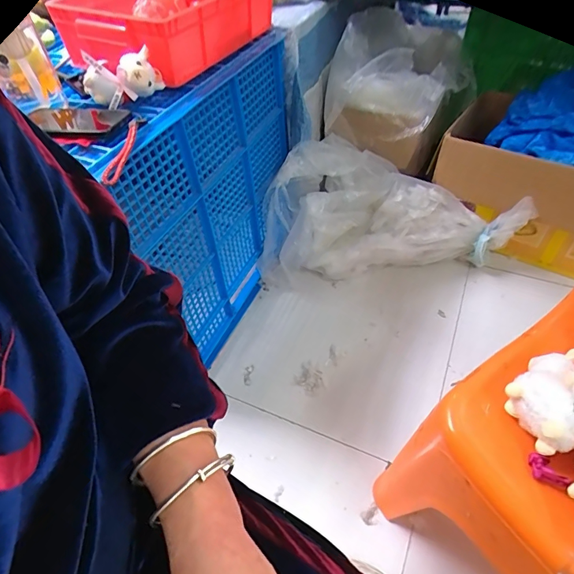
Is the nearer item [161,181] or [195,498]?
[195,498]

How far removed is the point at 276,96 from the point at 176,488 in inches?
33.04

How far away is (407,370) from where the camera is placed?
2.969ft

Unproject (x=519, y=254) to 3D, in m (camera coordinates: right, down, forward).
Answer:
(0.602, -0.084, 1.038)

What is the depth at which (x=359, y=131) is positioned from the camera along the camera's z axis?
1.135m

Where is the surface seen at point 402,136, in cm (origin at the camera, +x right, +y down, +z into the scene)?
(30.5, -39.7, 105.8)

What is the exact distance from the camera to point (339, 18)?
972mm

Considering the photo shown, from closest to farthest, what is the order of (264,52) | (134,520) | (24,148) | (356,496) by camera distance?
(24,148), (134,520), (356,496), (264,52)

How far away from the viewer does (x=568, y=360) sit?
46.9 centimetres

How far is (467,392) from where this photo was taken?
50.2 centimetres

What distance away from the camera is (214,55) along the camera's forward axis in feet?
2.322

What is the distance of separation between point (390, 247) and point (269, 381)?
443mm

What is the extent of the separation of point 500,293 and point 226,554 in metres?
1.027

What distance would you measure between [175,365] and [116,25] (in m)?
0.560

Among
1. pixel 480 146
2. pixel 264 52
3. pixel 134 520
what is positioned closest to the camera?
pixel 134 520

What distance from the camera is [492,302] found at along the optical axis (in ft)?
3.563

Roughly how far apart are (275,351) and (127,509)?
0.635m

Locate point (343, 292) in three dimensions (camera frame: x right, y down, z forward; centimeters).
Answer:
(14.7, 1.4, 103.7)

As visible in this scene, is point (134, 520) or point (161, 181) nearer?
point (134, 520)

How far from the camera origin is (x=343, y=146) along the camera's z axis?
1006 mm

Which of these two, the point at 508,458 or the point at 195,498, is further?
the point at 508,458

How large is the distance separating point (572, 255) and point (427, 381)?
48.6cm

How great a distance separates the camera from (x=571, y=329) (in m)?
0.529
